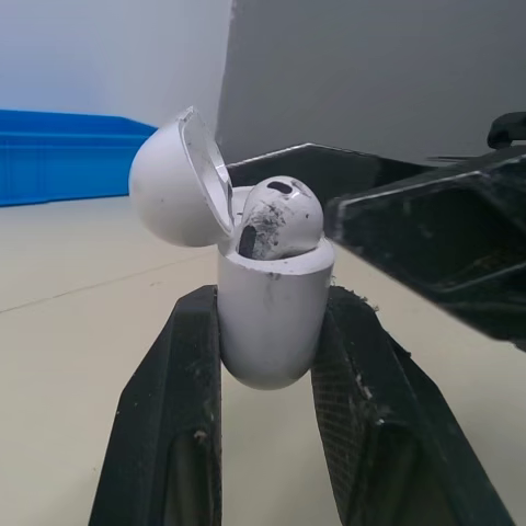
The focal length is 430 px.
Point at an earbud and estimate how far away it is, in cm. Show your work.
Position in the image: (283, 213)
Edges: (279, 176), (279, 258)
Size in the image = 258 - 176 = 82 px
True size ~ 1.4 cm
Distance = focal length * true size / size in the image = 430 * 1.4 / 82 = 7.3 cm
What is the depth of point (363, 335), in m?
0.068
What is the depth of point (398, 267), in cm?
7.5
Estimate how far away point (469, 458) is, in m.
0.056
